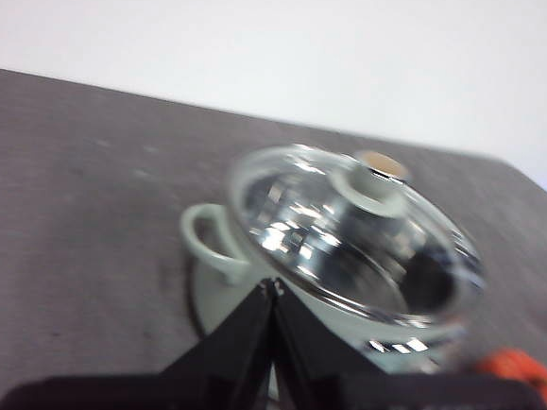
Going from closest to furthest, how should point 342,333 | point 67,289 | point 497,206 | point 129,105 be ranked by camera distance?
point 342,333 < point 67,289 < point 129,105 < point 497,206

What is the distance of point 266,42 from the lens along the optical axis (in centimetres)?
79.3

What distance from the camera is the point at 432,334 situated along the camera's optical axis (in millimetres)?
303

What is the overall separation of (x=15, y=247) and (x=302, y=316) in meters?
0.40

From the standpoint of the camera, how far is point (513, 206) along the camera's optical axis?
939 millimetres

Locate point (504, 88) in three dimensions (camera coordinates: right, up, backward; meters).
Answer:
(0.555, 0.280, -1.037)

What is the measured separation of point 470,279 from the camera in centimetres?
37.4

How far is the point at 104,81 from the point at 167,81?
0.352ft

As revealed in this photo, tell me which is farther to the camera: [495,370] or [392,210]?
[495,370]

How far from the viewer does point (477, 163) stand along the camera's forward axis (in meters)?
1.11

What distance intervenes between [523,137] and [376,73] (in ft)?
1.77

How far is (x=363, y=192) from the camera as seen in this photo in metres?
0.35

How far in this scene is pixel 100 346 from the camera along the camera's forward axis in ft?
1.17

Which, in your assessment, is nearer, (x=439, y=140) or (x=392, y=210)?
(x=392, y=210)

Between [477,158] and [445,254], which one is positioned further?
[477,158]

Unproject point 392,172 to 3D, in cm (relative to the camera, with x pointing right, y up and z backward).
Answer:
(9.6, 2.6, -34.6)

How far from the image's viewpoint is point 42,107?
2.086ft

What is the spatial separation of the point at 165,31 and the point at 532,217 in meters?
0.82

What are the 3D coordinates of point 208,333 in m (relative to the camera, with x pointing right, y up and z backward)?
(-0.055, -0.109, -0.365)

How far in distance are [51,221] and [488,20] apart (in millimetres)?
917

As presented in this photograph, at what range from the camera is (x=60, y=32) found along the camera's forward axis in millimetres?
680

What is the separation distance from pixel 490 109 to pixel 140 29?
837 mm

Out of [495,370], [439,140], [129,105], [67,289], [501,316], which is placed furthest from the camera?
[439,140]
